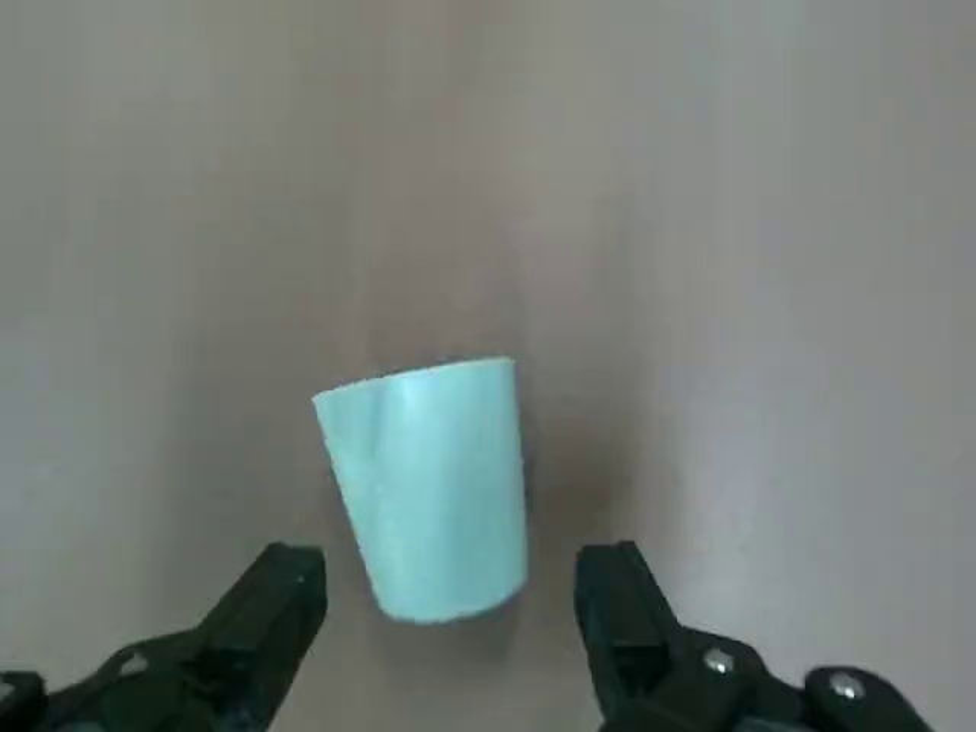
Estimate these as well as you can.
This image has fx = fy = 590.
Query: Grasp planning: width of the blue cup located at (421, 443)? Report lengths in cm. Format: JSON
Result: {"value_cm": 6.3}
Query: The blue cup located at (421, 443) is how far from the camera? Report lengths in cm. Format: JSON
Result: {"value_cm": 19.4}
